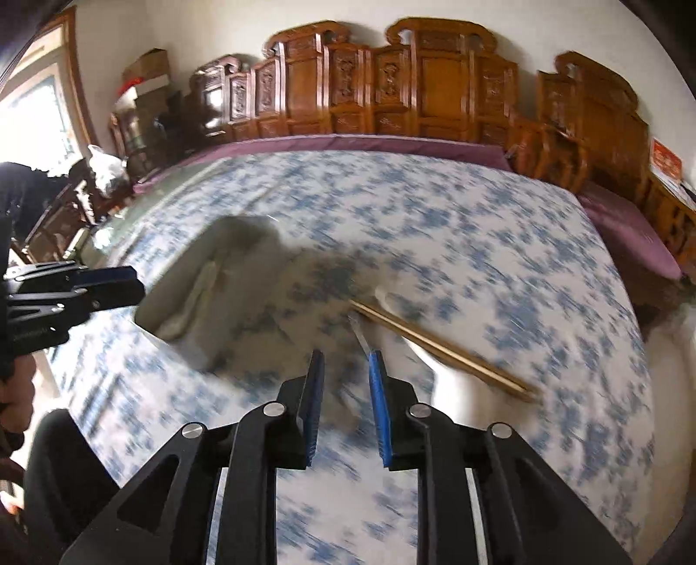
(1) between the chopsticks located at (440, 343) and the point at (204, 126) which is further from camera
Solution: The point at (204, 126).
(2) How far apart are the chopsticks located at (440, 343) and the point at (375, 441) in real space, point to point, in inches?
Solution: Approximately 4.3 inches.
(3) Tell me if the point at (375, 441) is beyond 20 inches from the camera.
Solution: No.
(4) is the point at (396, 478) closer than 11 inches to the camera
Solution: Yes.
